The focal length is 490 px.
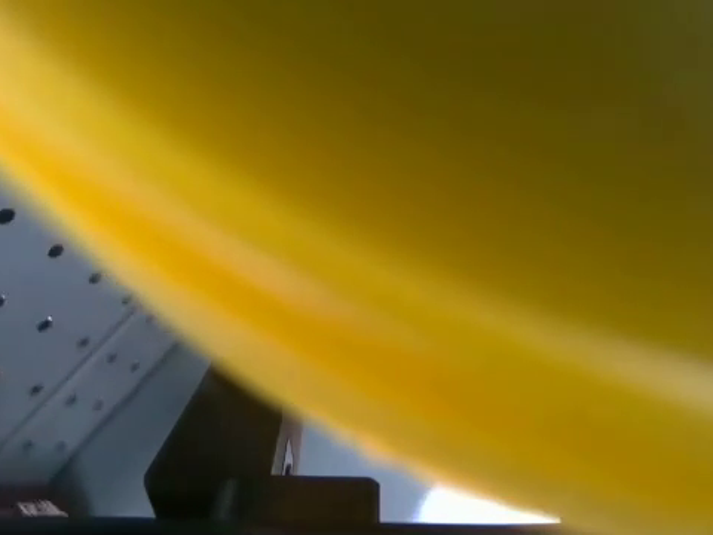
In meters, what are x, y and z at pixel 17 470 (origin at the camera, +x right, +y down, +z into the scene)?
(-0.152, 0.091, 0.219)

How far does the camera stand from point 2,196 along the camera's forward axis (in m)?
0.145

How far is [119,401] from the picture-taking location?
0.842 feet

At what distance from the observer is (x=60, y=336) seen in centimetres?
19.7

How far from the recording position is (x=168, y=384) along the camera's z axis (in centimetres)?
26.5

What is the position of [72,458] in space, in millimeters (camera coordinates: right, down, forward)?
(-144, 97, 247)

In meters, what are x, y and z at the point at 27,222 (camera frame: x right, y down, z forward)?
(-0.105, -0.014, 0.156)

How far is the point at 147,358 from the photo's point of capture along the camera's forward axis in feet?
0.843

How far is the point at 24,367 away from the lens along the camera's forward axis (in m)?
0.190

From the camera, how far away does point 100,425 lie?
9.96 inches

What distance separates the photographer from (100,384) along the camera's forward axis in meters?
0.236

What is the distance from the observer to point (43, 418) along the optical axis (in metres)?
0.216
